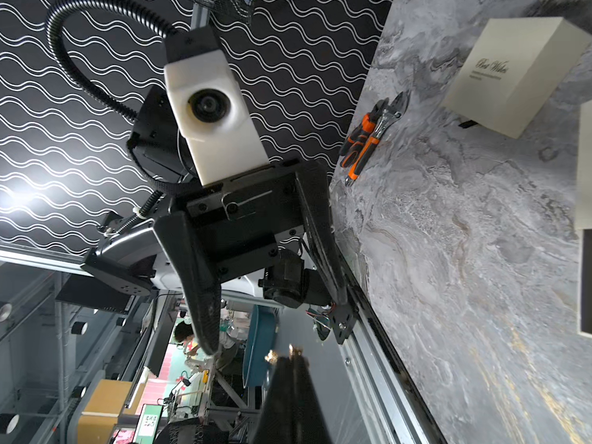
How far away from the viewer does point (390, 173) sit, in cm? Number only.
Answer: 44.1
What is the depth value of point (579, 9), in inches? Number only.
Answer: 8.7
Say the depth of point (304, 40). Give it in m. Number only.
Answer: 0.634
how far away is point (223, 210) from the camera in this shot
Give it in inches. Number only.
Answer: 7.2
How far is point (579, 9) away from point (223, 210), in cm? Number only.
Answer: 32.8
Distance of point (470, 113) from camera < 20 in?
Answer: yes
